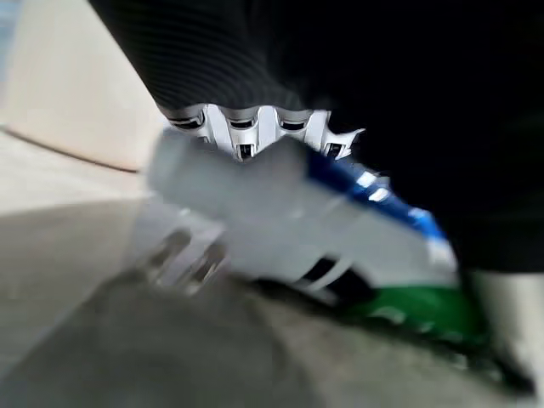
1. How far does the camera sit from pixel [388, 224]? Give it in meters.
0.074 m
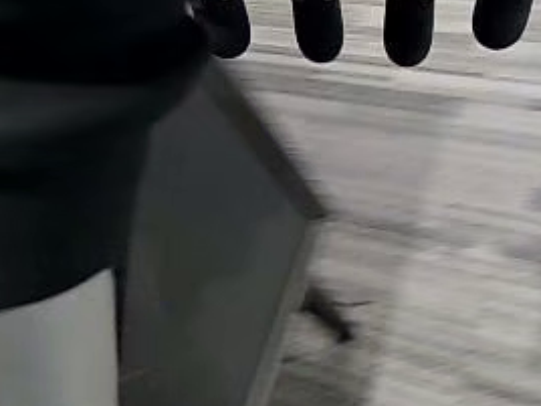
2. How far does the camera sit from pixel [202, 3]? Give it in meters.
0.148 m
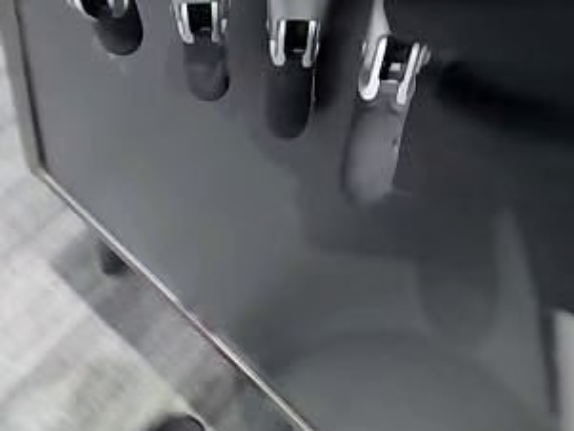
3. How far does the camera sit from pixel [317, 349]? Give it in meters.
0.309 m
